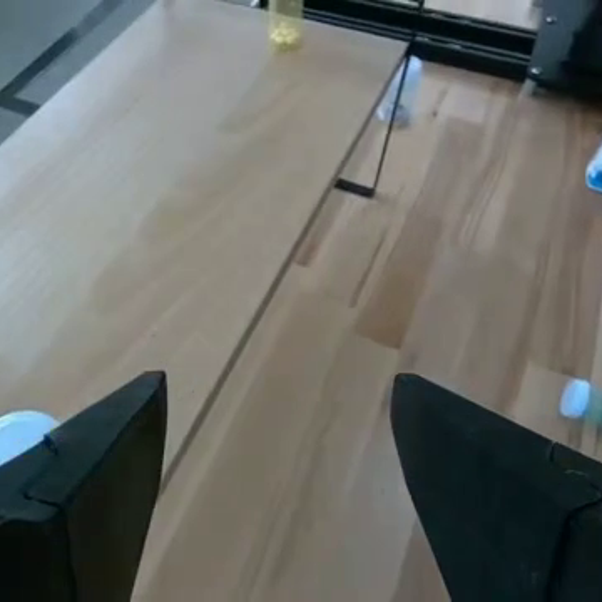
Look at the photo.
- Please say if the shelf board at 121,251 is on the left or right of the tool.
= left
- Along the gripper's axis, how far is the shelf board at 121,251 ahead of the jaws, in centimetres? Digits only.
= 17.7
